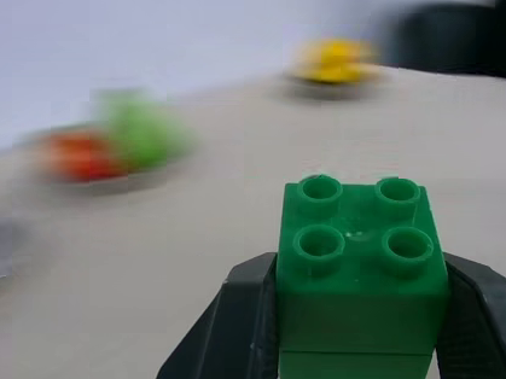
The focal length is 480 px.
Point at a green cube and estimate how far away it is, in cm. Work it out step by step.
Position in the image: (360, 291)
Opposite edges: (276, 285), (449, 289)
Span in pixels = sqrt((449 - 276)^2 + (289 - 285)^2) = 173 px
Physical span: about 3.1 cm
Distance = focal length * physical span / span in pixels = 480 * 3.1 / 173 = 8.6 cm
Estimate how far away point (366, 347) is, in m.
0.10
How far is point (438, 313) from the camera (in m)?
0.09
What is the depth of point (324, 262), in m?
0.08
